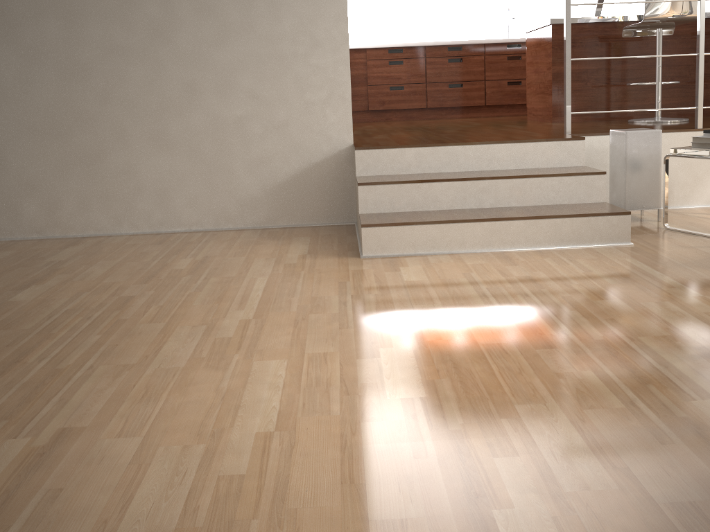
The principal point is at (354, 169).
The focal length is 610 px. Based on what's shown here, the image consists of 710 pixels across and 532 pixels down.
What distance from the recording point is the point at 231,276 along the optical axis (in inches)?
97.6

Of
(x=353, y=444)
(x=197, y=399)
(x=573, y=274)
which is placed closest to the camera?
(x=353, y=444)

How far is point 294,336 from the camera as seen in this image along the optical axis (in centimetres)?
182

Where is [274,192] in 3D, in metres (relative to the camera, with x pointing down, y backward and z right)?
(0.13, -3.40, -0.45)

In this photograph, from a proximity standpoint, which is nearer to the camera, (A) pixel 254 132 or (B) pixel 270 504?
(B) pixel 270 504

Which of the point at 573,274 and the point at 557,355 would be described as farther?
the point at 573,274

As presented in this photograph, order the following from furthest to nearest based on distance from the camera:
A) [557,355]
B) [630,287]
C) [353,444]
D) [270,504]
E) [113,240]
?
[113,240] > [630,287] > [557,355] > [353,444] > [270,504]

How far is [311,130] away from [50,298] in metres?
1.57

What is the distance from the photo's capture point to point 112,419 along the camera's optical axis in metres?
1.38

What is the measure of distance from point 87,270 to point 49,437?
1.46 m

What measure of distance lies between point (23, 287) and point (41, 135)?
1.15m

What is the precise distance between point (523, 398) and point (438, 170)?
1841mm

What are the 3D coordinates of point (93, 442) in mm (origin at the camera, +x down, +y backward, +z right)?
(581, -1285, -553)

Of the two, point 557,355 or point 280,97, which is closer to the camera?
point 557,355

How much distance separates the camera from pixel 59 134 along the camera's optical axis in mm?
3324

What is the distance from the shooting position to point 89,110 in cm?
331

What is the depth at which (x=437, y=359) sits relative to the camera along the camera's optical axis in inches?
63.9

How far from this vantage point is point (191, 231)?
340 centimetres

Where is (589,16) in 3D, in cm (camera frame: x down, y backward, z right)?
(-174, -691, 266)

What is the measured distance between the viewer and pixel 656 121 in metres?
4.15

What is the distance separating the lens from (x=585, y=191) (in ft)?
9.65

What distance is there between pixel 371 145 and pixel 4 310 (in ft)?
6.01

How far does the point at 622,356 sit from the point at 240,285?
4.51 feet
